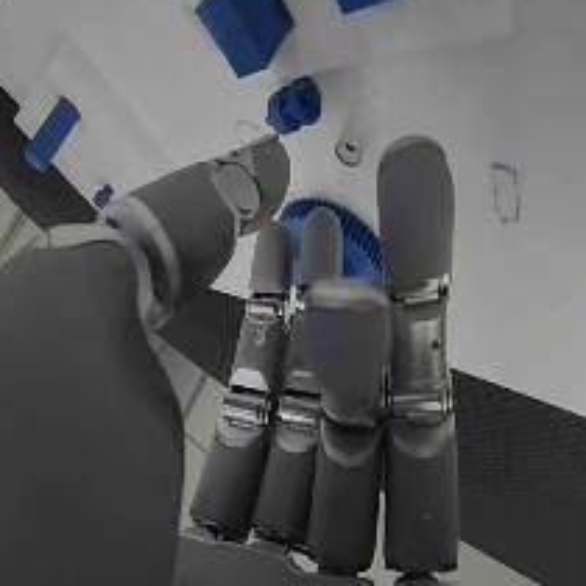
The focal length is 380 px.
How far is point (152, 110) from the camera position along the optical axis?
0.566 feet

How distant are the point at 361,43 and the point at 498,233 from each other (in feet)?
0.236

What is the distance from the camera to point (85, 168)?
0.247 m

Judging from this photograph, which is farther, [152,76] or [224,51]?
[152,76]

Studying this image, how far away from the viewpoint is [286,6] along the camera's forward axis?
0.096 metres

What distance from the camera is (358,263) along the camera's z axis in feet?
0.543

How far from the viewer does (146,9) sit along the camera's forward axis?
0.119 meters

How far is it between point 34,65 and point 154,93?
0.109 metres

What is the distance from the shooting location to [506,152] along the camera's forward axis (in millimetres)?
105

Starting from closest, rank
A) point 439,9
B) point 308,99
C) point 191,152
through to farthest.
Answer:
point 439,9, point 308,99, point 191,152

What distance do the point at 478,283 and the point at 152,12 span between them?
151 mm

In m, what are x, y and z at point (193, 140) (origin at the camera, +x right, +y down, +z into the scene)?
(-0.047, -0.061, 0.179)

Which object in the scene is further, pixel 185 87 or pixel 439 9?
pixel 185 87

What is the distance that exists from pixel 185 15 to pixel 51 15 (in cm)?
9.5

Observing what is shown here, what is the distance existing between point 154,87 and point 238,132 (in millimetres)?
44

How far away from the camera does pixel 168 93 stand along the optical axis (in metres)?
0.156

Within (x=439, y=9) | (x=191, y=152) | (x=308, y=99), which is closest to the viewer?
(x=439, y=9)

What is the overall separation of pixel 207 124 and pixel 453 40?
11.2cm

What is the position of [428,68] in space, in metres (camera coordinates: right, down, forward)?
(0.040, -0.049, 0.099)

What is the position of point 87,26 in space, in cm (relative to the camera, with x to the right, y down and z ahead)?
(-8.8, -10.3, 14.2)

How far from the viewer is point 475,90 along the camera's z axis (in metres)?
0.097

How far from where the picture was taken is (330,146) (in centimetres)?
14.1

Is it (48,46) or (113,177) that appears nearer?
(48,46)
